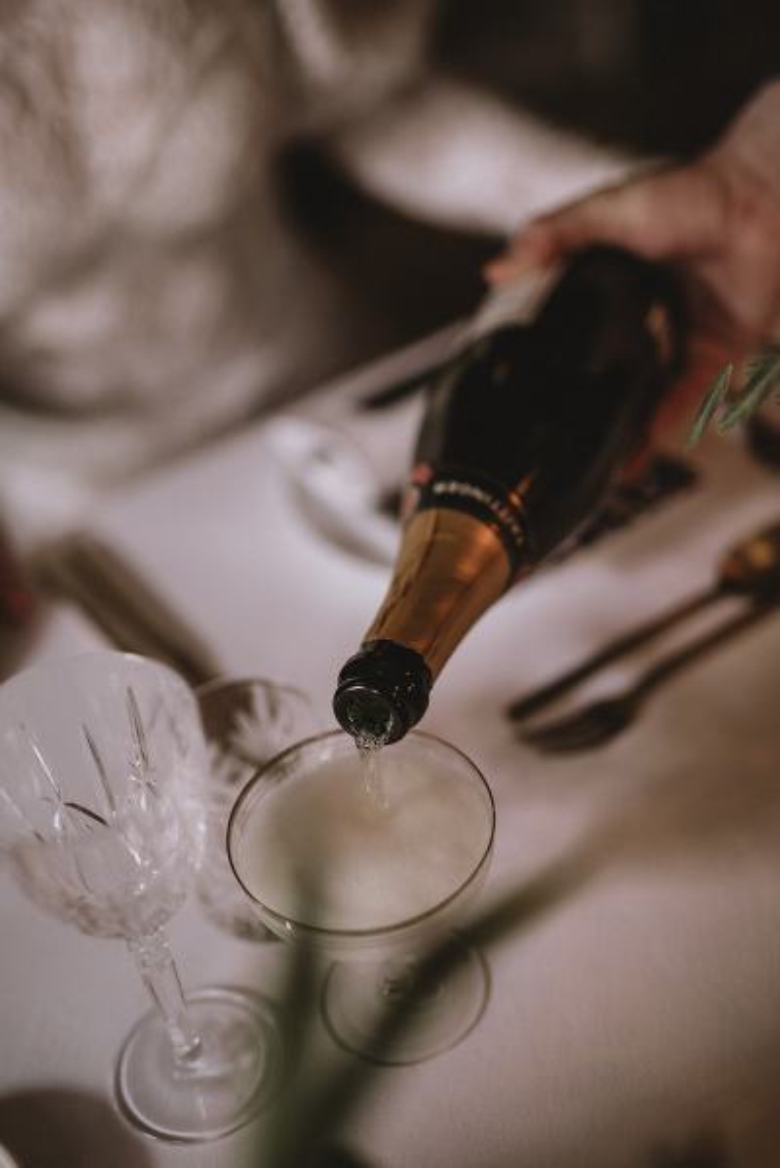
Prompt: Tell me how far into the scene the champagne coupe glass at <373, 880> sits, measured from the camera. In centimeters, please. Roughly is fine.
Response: 52 centimeters.

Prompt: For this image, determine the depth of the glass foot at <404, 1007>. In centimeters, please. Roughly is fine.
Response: 56 centimeters.

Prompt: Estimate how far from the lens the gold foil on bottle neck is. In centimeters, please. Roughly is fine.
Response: 56 centimeters.

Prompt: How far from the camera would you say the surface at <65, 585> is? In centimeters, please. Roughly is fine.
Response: 71 centimeters.

